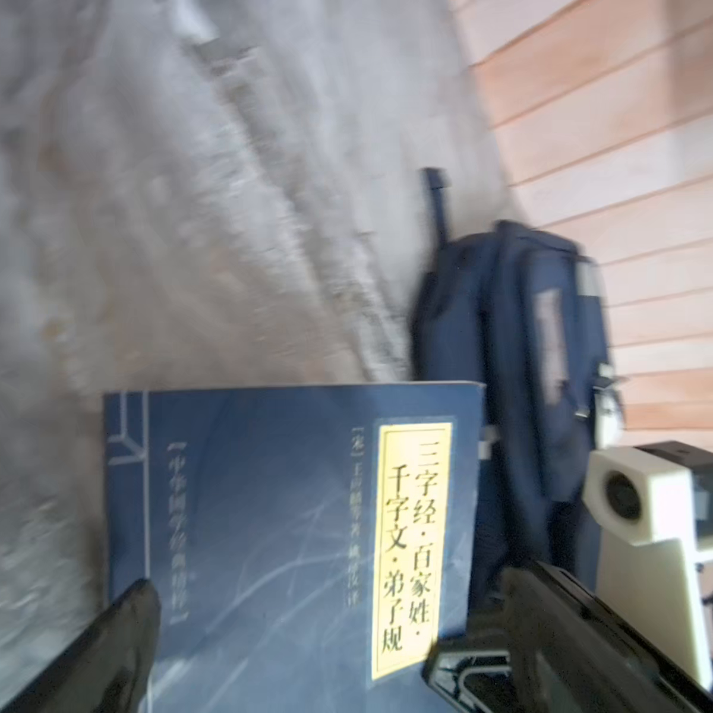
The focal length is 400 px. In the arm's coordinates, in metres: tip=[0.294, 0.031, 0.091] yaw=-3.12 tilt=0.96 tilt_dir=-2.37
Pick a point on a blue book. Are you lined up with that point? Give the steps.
Blue book: pixel (293, 501)
Where the gripper would land if lowered straight down: (245, 564)
Gap right in the picture ≈ 0.012 m
Gap up in the picture ≈ 0.016 m
Picture right, in the arm's axes = (cos(yaw), sin(yaw)) = (cos(-3.12), sin(-3.12)) = (-1.000, -0.022)
Picture up, in the arm's axes = (-sin(yaw), cos(yaw)) = (0.022, -1.000)
Move = gap right × picture right + gap up × picture up = 0.012 × (-1.000, -0.022) + 0.016 × (0.022, -1.000) = (-0.012, -0.016) m
New position = tip + move = (0.294, 0.031) + (-0.012, -0.016) = (0.282, 0.015) m
Distance to move = √((-0.012)² + (-0.016)²) = 0.02000 m
Lined up (within 0.02 m)? 0.02000 ≥ 0.02, so no
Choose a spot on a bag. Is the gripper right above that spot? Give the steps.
Bag: pixel (507, 328)
Where the gripper would land if lowered straight down: (245, 564)
Gap right in the picture ≈ 0.198 m
Gap up in the picture ≈ 0.096 m
Picture right, in the arm's axes = (cos(yaw), sin(yaw)) = (cos(-3.12), sin(-3.12)) = (-1.000, -0.022)
Picture up, in the arm's axes = (-sin(yaw), cos(yaw)) = (0.022, -1.000)
Move = gap right × picture right + gap up × picture up = 0.198 × (-1.000, -0.022) + 0.096 × (0.022, -1.000) = (-0.196, -0.100) m
New position = tip + move = (0.294, 0.031) + (-0.196, -0.100) = (0.098, -0.069) m
Distance to move = √((-0.196)² + (-0.100)²) = 0.220 m
Lined up (within 0.02 m)? 0.220 ≥ 0.02, so no
